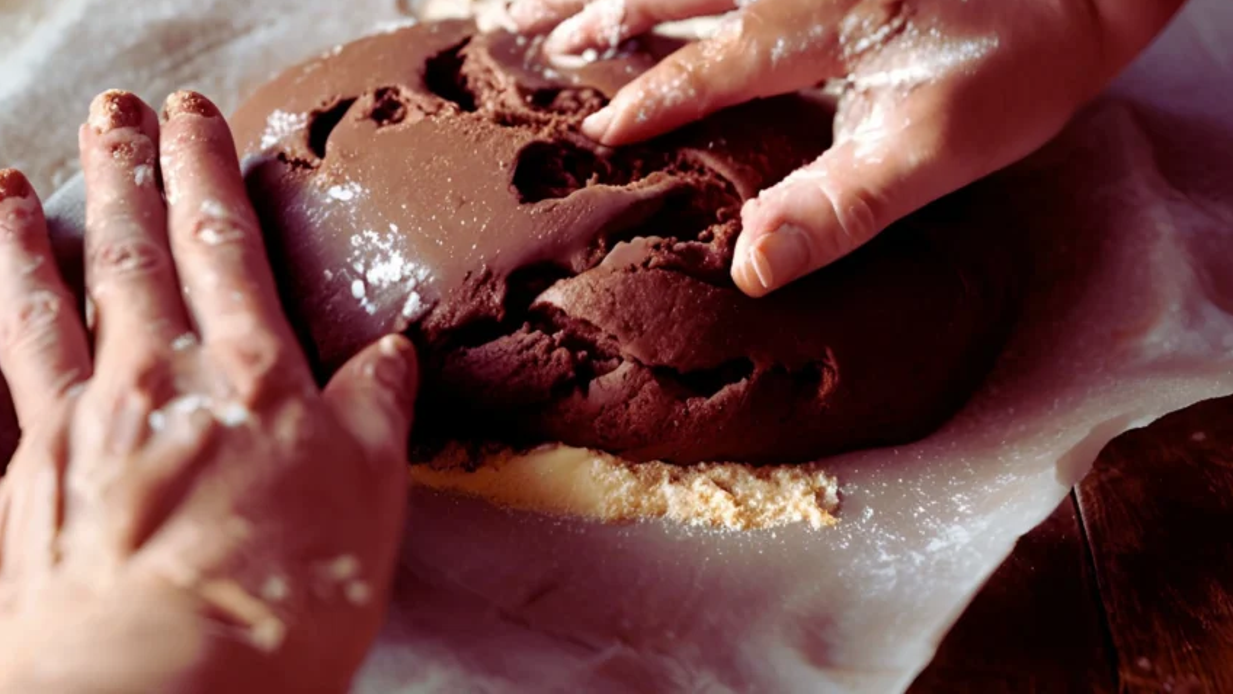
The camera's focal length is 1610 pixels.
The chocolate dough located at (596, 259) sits forty-six centimetres from the camera.
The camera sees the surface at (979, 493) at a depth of forty-five centimetres.
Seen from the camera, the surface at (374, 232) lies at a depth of forty-six centimetres.
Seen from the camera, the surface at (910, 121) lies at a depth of forty-six centimetres.
